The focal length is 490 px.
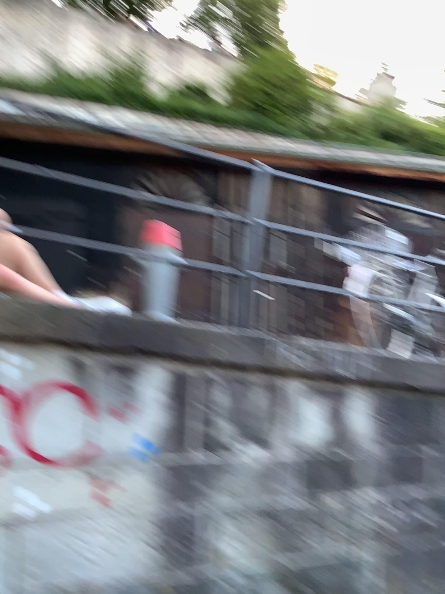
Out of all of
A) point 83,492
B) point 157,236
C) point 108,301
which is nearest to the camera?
point 83,492

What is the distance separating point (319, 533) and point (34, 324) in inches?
68.4

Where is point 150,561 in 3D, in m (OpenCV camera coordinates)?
(-0.31, 1.18, 2.15)

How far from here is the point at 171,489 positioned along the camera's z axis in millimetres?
2244

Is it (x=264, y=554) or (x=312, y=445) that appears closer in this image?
(x=264, y=554)

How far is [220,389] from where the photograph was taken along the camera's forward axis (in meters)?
2.40

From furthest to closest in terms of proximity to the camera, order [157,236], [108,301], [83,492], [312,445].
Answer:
[157,236] > [312,445] > [108,301] > [83,492]

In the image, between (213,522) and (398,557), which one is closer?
(213,522)

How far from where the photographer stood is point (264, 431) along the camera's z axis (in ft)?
8.08

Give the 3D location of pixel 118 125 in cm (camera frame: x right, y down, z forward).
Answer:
(-52, -84, 250)

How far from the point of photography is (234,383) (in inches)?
95.7

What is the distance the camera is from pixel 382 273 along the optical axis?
3.62 metres

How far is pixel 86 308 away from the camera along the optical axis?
2158mm

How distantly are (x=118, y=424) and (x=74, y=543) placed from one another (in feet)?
1.64

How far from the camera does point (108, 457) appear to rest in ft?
7.07

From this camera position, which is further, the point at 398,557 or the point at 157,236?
the point at 157,236

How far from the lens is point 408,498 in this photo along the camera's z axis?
9.06 feet

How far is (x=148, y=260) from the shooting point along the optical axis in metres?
3.27

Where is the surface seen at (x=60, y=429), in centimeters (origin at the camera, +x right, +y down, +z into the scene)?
(-68, 59, 209)

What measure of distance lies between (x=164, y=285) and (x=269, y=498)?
1563 millimetres

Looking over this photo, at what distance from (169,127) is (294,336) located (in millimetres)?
1295

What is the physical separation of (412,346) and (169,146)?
180 cm

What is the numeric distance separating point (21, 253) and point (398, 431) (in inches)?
97.9
